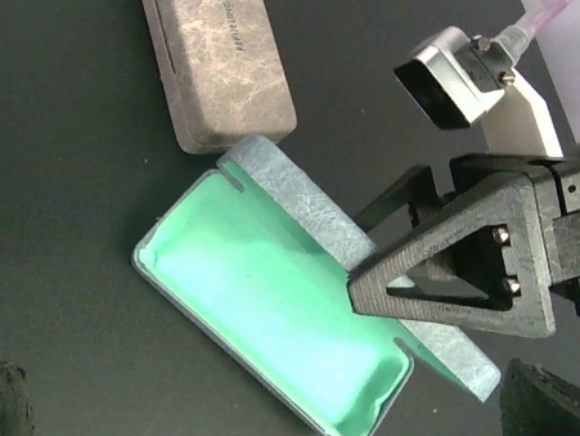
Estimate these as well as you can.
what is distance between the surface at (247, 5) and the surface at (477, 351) Estimated: 225 mm.
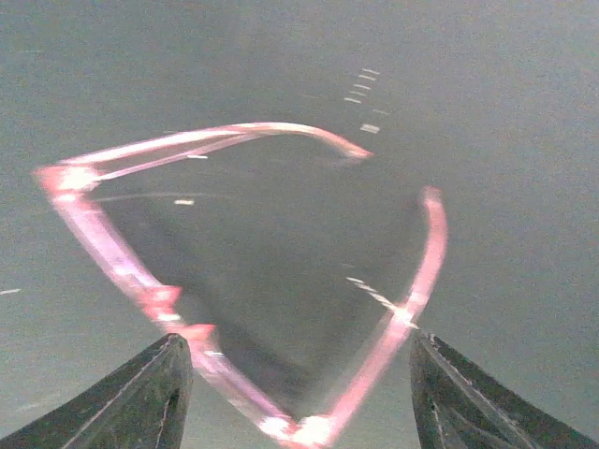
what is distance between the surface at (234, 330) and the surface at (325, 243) Estimated: 64 mm.
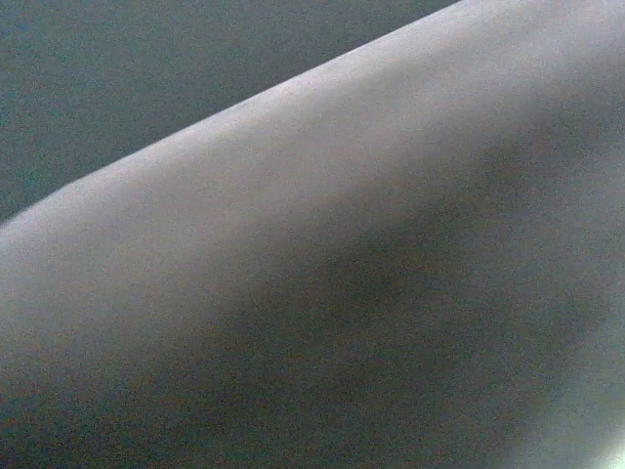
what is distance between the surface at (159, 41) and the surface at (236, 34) Estimated: 17 mm.
